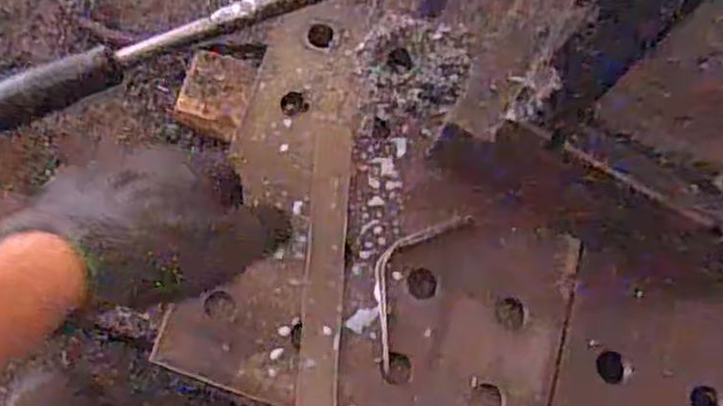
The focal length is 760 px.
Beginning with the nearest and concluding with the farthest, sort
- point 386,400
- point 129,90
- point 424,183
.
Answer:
point 386,400, point 424,183, point 129,90

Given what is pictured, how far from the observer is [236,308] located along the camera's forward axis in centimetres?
61.3

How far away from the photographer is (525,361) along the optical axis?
631 millimetres

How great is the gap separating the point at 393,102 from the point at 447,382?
0.243 m

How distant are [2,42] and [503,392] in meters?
0.581

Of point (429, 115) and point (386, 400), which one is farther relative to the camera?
point (429, 115)

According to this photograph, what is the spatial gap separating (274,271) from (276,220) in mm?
46

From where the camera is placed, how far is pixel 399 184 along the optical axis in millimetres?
662

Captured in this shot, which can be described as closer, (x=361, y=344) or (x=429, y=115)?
(x=361, y=344)

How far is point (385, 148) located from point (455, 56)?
106mm

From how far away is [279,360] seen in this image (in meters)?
0.601

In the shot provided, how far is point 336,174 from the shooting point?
657mm

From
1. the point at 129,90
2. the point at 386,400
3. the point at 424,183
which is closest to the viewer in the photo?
the point at 386,400

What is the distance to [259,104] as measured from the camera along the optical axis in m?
0.683

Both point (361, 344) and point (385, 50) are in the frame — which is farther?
point (385, 50)

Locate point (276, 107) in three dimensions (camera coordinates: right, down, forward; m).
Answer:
(-0.077, -0.085, 0.679)

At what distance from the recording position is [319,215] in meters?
0.645

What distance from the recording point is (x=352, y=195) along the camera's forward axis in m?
0.654

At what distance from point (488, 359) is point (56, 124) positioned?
455 millimetres

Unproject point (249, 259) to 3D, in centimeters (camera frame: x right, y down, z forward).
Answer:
(-9.5, 4.8, 63.2)

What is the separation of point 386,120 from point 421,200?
0.257 feet

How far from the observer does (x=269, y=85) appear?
0.685 meters

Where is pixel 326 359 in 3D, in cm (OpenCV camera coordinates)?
(-2.9, 12.4, 60.2)
